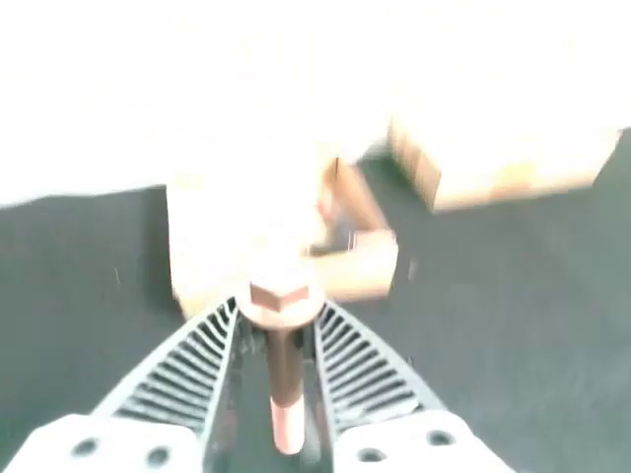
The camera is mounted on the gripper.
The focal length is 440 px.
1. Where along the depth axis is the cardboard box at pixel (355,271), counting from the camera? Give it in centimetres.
30.5 centimetres
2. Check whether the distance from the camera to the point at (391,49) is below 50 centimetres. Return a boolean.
true
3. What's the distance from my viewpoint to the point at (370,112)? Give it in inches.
17.5 inches
